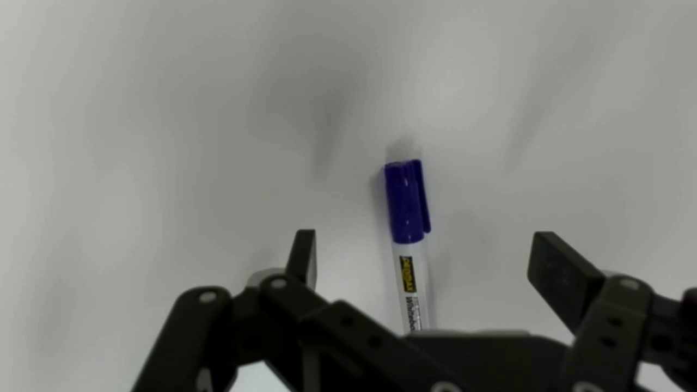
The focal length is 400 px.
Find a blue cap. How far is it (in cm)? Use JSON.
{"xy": [410, 221], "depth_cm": 19.3}
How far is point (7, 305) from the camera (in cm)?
20.2
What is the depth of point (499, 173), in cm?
20.3
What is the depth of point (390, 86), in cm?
18.9
